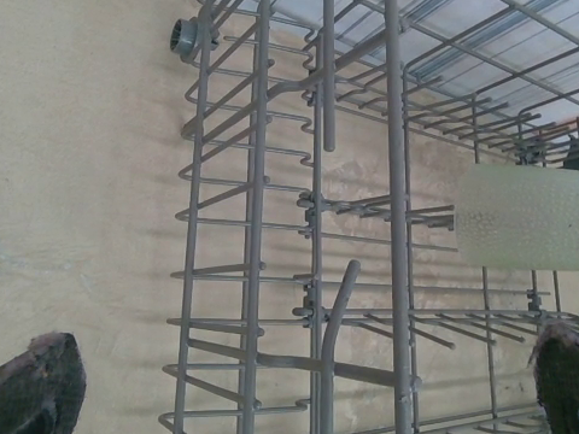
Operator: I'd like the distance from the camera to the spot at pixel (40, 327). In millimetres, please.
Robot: The camera is 302 mm from the spot at pixel (40, 327).
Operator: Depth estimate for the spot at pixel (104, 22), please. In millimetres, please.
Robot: The camera is 354 mm from the spot at pixel (104, 22).
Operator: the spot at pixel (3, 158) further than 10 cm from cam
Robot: Yes.
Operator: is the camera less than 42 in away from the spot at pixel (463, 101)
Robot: Yes.
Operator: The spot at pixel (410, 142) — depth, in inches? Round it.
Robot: It's 20 in away.
